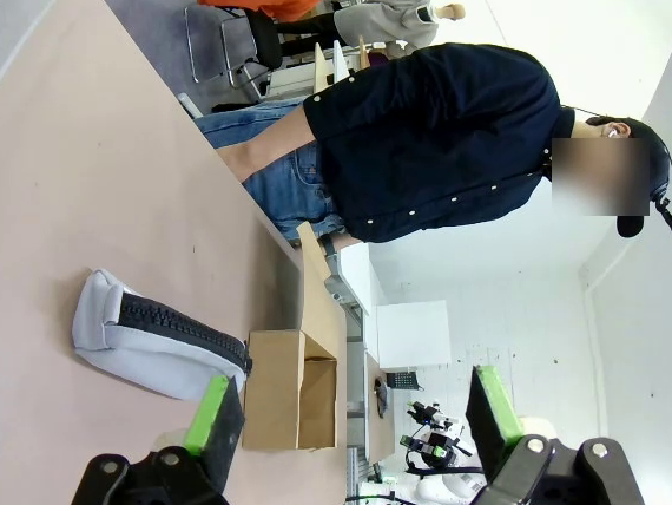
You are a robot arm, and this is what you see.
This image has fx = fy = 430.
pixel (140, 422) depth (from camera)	37.6 cm
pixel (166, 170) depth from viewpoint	47.5 cm
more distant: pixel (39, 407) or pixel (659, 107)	Pixel (659, 107)
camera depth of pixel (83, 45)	33.1 cm
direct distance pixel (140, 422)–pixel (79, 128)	29.3 cm
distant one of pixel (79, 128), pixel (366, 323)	Pixel (366, 323)
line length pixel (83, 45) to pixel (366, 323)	202.5 cm
